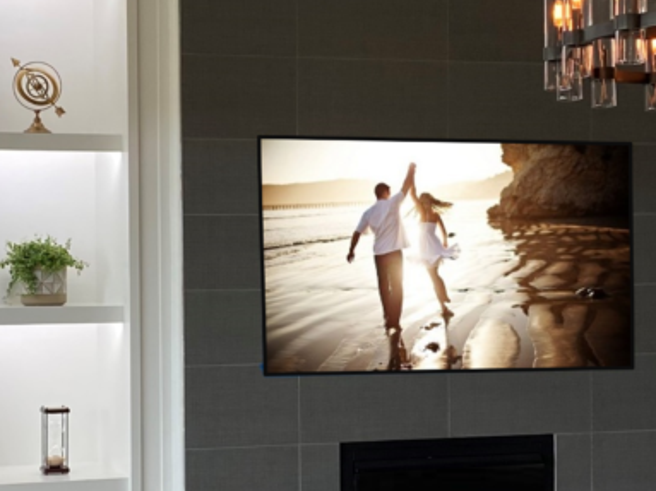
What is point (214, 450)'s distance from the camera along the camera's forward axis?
452cm

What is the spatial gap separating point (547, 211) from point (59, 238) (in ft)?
5.40

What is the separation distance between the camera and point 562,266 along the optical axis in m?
4.84

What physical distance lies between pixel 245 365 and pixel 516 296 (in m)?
0.96

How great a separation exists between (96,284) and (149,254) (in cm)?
31

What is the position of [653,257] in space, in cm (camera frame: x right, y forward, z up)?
(113, 493, -4)

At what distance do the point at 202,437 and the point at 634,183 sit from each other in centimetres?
172

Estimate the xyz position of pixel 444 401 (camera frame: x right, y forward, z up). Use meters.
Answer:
(0.39, 4.73, -0.52)

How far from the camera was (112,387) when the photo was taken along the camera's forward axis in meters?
4.69

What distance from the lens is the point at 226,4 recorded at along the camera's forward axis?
14.9ft

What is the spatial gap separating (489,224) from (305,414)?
883 mm

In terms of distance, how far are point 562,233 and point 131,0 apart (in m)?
1.62

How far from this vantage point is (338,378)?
15.2ft

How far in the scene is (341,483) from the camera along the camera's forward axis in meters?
4.63

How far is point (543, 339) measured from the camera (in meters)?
4.81

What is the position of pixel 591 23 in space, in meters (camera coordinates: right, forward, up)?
(0.53, 2.86, 0.44)

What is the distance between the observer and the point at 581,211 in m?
4.86

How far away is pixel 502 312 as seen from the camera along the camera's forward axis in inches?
188
